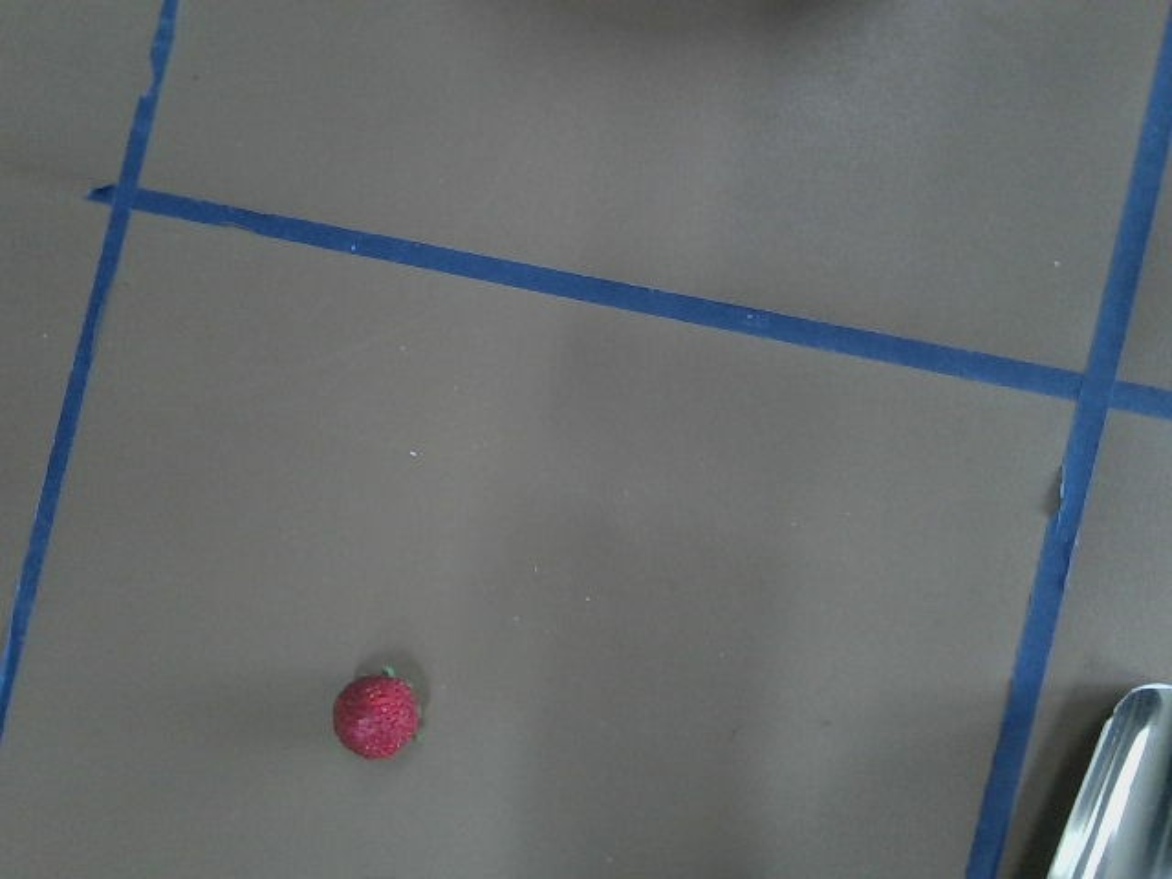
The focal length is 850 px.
I'm wondering whether the strawberry is less wide than 6 cm. Return a boolean. True
What's the distance between the strawberry @ (376, 709) and the shiny metal scoop @ (1117, 837) (cm)? Roughly is fine. 26 cm
